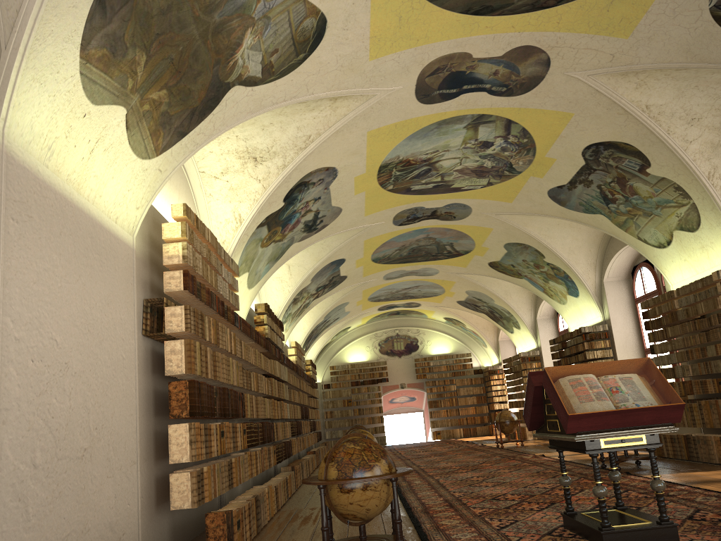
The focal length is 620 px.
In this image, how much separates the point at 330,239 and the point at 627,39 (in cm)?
1061

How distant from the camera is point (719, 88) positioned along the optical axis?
11.3m

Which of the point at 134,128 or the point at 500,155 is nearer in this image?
the point at 134,128

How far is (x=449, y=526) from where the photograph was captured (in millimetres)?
8673

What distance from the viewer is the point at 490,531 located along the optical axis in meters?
8.04

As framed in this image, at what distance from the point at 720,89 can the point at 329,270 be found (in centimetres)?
1299

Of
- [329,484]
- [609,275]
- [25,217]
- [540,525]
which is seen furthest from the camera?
[609,275]

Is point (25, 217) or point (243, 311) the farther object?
point (243, 311)

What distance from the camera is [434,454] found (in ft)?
79.1

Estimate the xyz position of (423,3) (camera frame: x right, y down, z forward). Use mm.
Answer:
(916, -4056, 9077)

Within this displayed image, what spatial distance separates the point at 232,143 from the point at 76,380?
6.38m

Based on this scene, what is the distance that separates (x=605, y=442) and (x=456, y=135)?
865cm

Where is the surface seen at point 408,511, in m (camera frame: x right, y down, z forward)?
(0.80, 3.80, 10.42)

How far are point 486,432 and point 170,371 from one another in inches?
1179

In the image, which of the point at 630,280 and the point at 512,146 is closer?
the point at 512,146

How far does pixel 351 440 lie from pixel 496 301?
22554mm

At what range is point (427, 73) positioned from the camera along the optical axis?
11.0 meters

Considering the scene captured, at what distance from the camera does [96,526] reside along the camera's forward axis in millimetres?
6219

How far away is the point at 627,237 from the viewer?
16.6 m

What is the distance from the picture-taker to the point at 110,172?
713cm

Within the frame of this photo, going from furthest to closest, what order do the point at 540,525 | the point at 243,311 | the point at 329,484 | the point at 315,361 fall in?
the point at 315,361
the point at 243,311
the point at 540,525
the point at 329,484

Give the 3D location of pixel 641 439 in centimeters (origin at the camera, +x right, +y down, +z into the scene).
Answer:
(305, 169, 677)

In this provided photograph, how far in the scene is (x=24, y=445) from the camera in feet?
16.5
